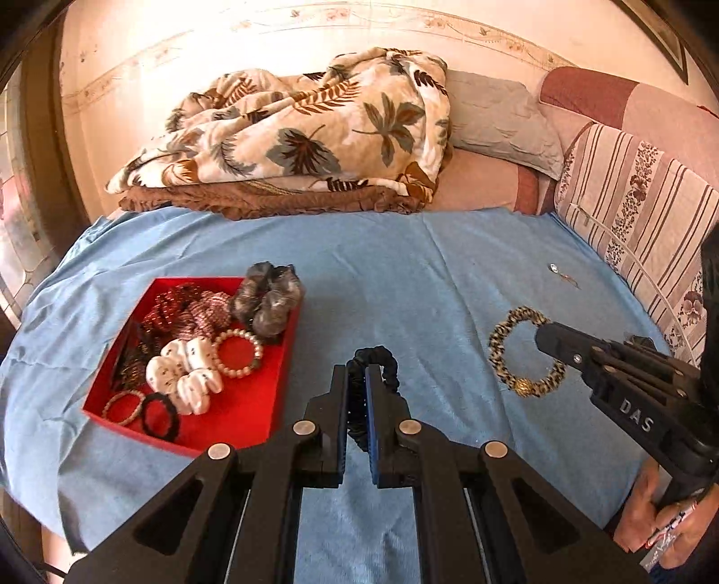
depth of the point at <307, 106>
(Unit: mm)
Maybe 465 millimeters.
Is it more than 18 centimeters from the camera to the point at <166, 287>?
yes
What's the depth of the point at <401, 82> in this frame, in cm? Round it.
The camera is 46 centimeters from the point at <401, 82>.
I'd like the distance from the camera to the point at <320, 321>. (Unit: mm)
344 millimeters from the camera.
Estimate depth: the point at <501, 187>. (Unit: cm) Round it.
It's about 60 centimeters away.
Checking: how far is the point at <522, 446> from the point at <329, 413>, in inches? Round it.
Close to 10 inches.
